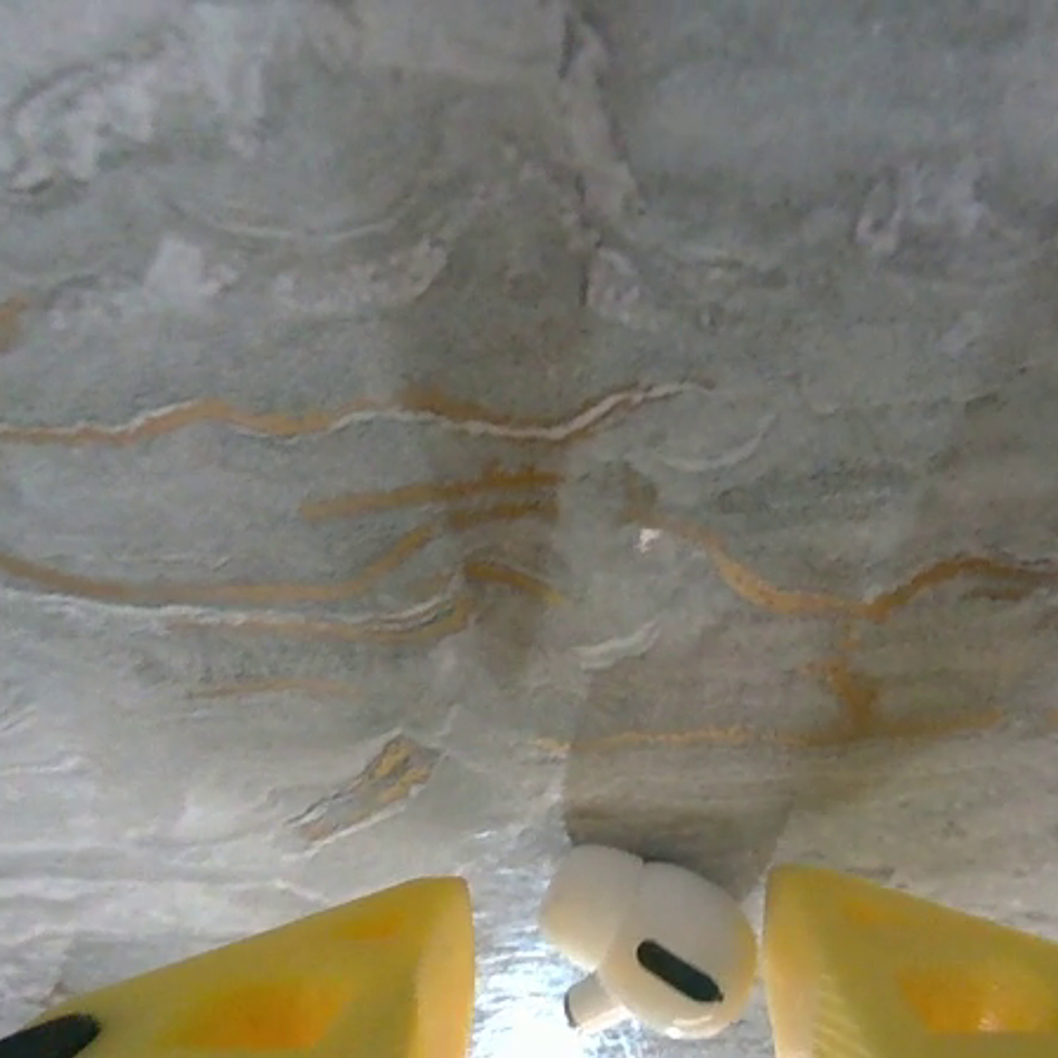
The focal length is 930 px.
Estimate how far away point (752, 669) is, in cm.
8.1
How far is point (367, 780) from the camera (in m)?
0.10
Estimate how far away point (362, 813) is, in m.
0.10
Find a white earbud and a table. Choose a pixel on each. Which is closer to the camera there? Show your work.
White earbud: at (652, 952), depth ~ 9.1 cm
Table: at (608, 355), depth ~ 6.6 cm
Compare the depths: 6.6 < 9.1
Closer: table
